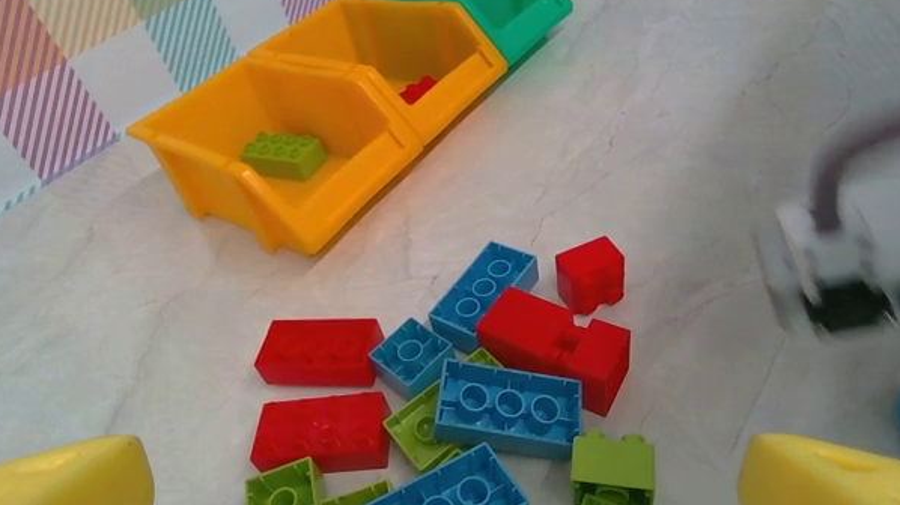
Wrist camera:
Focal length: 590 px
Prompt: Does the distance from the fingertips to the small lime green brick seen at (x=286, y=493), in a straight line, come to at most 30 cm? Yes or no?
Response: Yes.

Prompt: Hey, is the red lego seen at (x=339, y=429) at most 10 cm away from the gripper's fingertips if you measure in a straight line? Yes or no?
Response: No.

